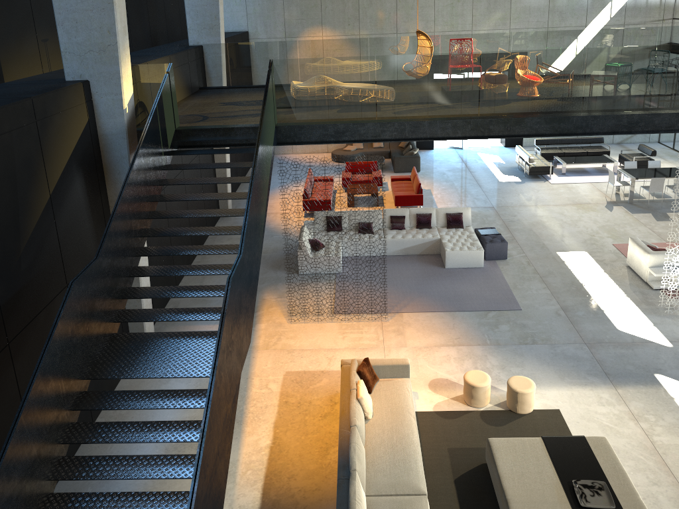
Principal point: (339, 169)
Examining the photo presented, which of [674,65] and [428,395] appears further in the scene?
[674,65]

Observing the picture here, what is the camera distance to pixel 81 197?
843 cm

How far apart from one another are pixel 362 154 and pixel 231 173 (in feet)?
18.6

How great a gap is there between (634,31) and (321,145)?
14.5m

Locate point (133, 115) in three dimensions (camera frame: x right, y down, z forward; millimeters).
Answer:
(-3271, -857, 9245)

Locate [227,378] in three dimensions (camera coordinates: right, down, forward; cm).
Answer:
(-115, 214, 597)

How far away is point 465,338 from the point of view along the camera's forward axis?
10357 mm

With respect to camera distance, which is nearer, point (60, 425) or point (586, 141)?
point (60, 425)

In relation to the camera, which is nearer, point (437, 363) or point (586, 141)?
point (437, 363)

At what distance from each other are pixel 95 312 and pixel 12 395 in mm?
1261

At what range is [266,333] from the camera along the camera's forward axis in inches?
423

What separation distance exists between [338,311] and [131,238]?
4441 mm

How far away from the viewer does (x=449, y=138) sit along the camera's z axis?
9.98m

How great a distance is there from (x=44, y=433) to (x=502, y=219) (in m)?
12.4

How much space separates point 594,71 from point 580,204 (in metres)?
5.26

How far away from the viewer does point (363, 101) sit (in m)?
16.5

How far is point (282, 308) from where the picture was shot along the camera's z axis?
457 inches

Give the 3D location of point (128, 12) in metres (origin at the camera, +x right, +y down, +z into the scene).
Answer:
(-4.99, -3.70, 13.75)

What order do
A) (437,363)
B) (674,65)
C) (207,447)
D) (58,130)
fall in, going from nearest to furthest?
(207,447) < (58,130) < (437,363) < (674,65)

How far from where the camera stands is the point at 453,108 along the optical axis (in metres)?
13.9

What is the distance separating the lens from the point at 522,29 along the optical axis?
71.3ft

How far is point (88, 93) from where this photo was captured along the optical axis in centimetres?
873

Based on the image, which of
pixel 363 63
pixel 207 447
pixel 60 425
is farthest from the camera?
pixel 363 63
